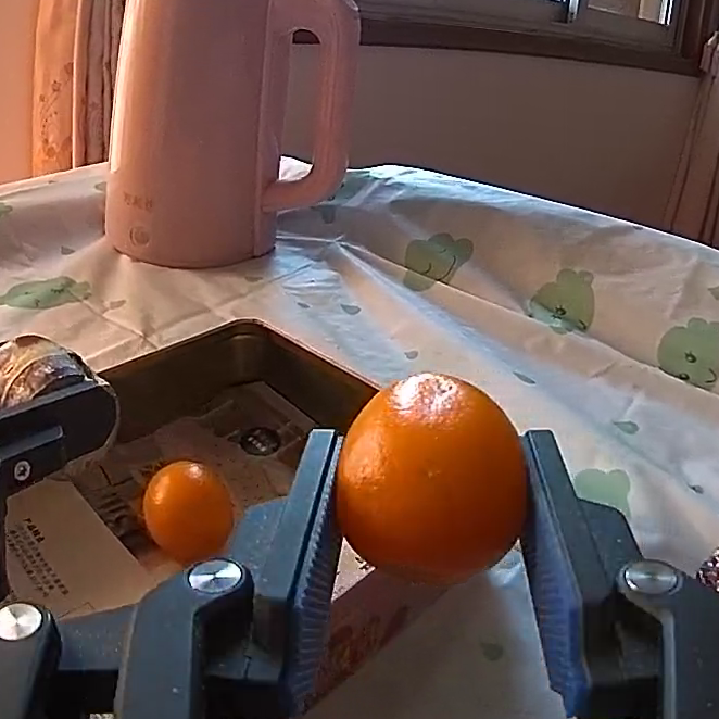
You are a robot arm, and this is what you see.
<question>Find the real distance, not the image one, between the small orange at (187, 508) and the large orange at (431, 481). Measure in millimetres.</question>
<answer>156 millimetres</answer>
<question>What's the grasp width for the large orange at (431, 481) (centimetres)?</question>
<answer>3.1 centimetres</answer>
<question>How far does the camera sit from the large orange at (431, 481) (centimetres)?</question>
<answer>9.8 centimetres</answer>
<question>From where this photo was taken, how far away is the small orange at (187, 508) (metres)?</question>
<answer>0.218 metres</answer>
